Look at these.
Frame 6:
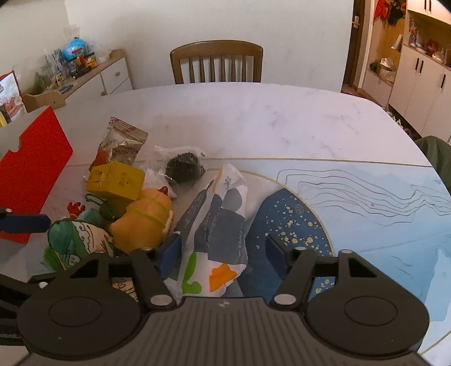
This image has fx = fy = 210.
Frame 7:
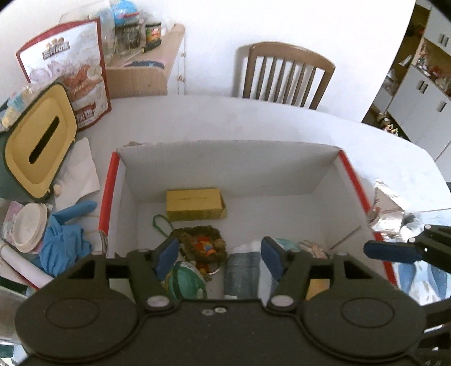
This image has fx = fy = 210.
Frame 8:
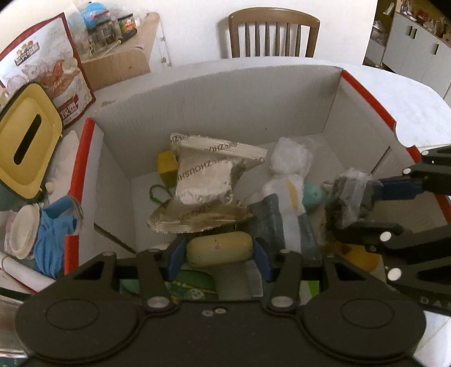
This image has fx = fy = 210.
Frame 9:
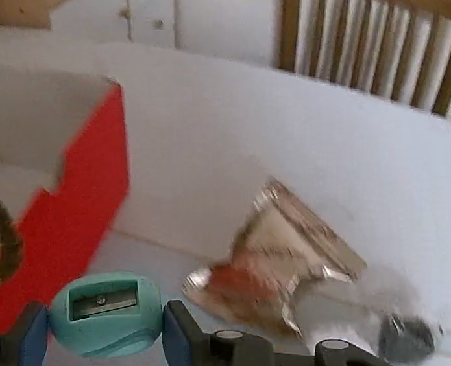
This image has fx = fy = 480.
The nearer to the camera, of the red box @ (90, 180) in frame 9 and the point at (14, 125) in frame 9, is the red box @ (90, 180) in frame 9.
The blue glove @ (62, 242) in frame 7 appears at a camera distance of 20 cm.
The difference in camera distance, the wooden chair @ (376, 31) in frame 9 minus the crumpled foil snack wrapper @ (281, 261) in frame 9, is 75 cm.
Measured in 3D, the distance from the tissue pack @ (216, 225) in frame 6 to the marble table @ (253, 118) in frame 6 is 27 cm.
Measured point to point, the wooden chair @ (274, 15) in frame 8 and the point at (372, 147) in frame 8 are 89 cm apart.
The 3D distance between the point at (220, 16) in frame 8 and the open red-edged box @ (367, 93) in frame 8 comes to 95 cm.
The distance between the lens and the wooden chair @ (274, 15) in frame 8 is 66 cm.
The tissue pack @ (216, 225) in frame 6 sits 13 cm from the camera.
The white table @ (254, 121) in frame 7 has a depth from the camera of 42 cm.
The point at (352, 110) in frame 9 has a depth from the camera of 54 cm.
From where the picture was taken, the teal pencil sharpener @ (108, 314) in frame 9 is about 13 cm away.
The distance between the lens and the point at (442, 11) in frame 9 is 92 cm.
